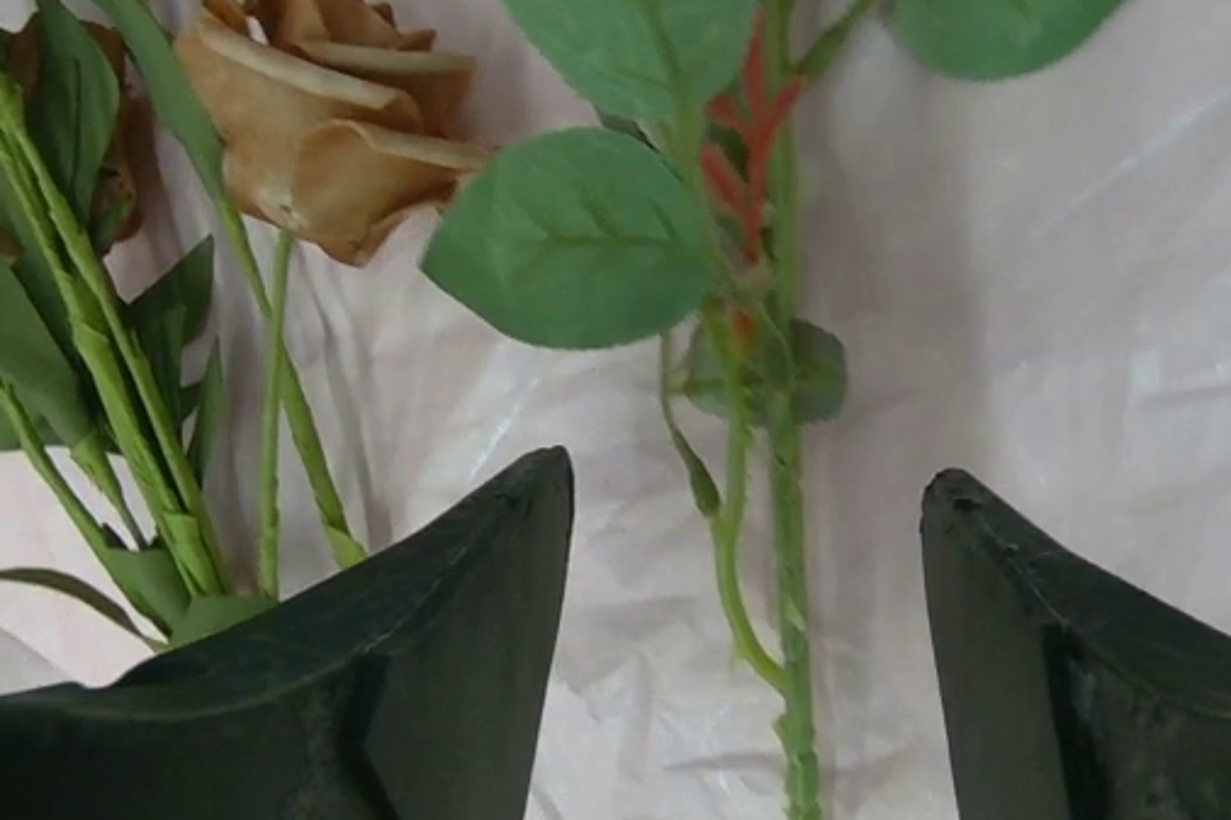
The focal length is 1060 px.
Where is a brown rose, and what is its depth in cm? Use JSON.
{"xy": [329, 98], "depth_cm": 14.5}
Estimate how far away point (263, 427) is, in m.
0.19
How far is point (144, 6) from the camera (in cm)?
17.5
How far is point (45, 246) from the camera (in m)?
0.17
